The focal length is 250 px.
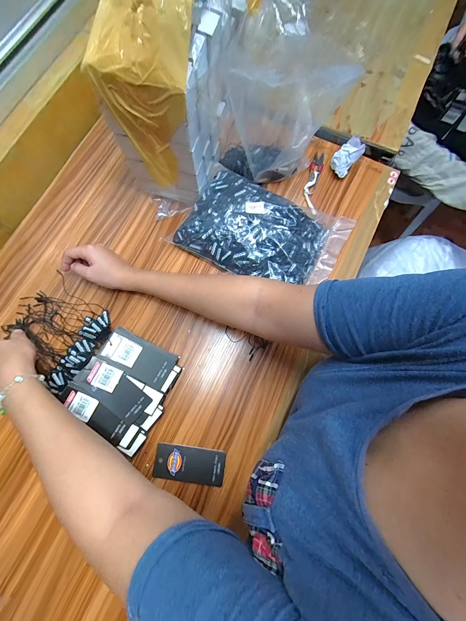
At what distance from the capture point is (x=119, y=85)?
0.959 feet

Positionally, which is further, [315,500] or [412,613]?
[315,500]

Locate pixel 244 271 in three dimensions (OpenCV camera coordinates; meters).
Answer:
(0.020, -0.070, 0.449)

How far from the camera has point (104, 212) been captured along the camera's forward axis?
0.495 meters

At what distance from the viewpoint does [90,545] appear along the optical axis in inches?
8.44

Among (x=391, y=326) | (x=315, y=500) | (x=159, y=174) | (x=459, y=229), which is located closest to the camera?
(x=315, y=500)

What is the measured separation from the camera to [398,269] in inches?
35.66

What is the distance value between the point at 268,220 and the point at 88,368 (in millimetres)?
366

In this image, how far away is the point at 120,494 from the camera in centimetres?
24.6

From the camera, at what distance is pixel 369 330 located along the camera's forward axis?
0.781 feet

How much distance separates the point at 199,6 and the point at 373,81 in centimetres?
49.1

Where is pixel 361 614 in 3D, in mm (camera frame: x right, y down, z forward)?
(67, 158, 131)

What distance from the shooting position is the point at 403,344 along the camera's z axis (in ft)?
0.725

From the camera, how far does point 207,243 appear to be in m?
0.439

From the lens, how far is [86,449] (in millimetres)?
271

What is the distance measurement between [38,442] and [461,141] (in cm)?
121.9

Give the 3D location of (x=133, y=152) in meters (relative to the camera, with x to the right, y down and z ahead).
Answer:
(-0.158, -0.251, 0.399)

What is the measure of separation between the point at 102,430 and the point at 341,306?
374mm

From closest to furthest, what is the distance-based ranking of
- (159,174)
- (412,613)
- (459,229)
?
(412,613) < (159,174) < (459,229)

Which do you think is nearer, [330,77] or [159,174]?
[330,77]

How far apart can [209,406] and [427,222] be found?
70.62 inches

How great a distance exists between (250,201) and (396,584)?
44.5 centimetres

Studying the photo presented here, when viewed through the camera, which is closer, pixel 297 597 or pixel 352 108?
pixel 297 597
